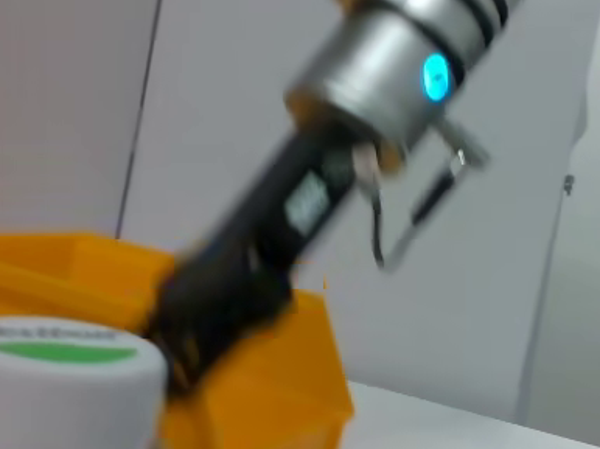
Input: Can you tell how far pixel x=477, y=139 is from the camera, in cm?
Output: Close to 85 cm.
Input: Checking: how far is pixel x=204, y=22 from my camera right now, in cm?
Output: The camera is 91 cm from pixel x=204, y=22.
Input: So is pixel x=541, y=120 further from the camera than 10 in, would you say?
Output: Yep.
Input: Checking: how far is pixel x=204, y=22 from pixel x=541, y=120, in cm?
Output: I'd say 33 cm.
